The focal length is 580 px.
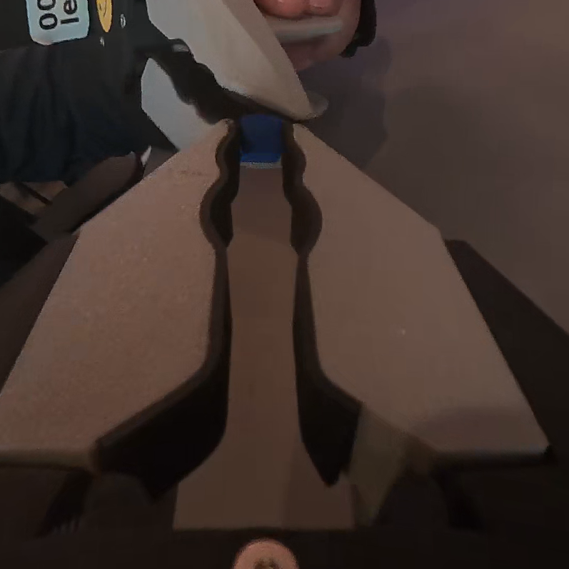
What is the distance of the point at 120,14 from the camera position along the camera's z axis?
21.4cm

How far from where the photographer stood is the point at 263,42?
149 mm

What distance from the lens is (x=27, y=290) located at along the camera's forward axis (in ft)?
0.276

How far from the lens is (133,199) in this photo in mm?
102

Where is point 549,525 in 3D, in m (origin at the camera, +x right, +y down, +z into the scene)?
(0.026, 0.023, 0.064)

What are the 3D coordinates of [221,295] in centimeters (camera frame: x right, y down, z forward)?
(-1.0, 0.1, 8.5)

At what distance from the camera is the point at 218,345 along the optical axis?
0.078m

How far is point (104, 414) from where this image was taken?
7.0 centimetres

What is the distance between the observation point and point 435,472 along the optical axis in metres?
0.068

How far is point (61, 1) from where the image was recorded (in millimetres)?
231

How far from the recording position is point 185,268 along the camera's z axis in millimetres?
89

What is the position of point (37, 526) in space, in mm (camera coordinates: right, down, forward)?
(-25, 23, 61)
